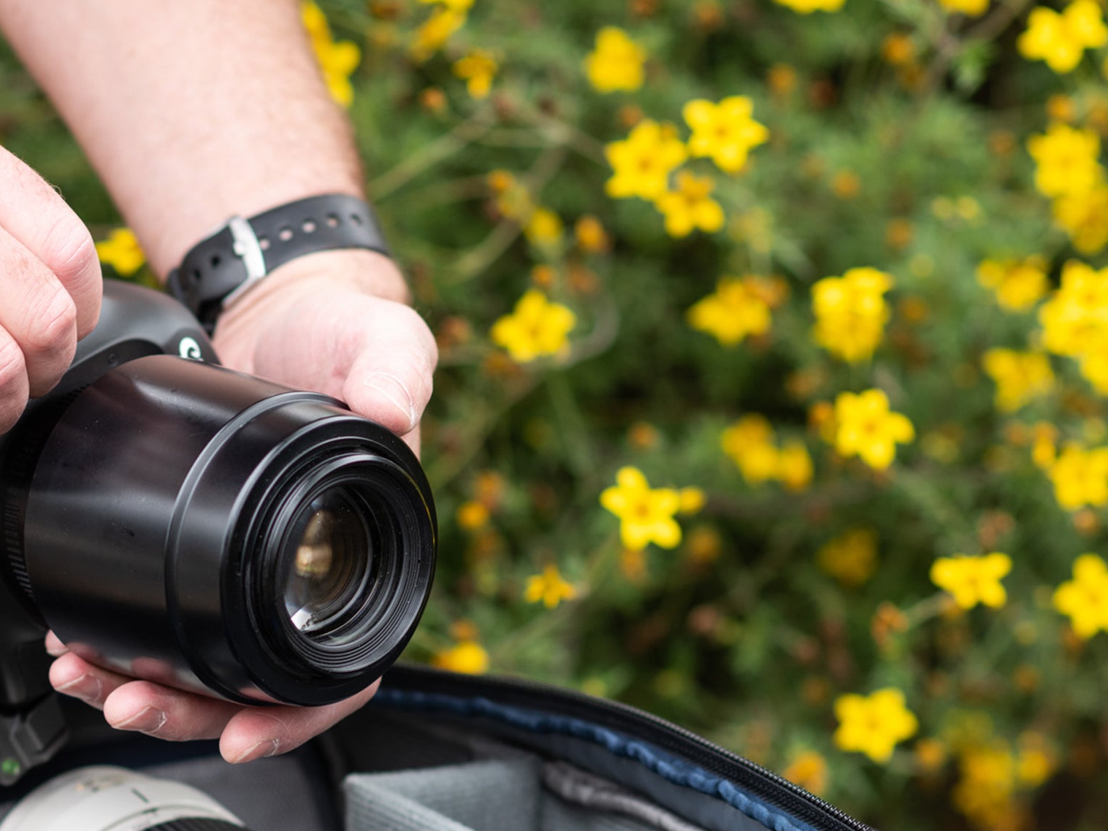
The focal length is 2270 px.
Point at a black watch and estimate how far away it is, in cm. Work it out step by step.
Location: (268, 247)
Endpoints: (169, 288), (370, 206)
Apparent size = sqrt((370 - 169)^2 + (288 - 206)^2) = 217 px
True size: about 7.4 cm
Distance = focal length * true size / apparent size = 2270 * 7.4 / 217 = 77.4 cm
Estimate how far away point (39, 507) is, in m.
0.617
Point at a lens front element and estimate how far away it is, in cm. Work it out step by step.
Location: (328, 565)
Endpoints: (313, 635), (344, 489)
Apparent size = sqrt((344 - 313)^2 + (635 - 489)^2) = 149 px
True size: about 4.2 cm
Distance = focal length * true size / apparent size = 2270 * 4.2 / 149 = 64.0 cm
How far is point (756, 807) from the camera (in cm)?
64.6
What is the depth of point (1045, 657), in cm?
103.7
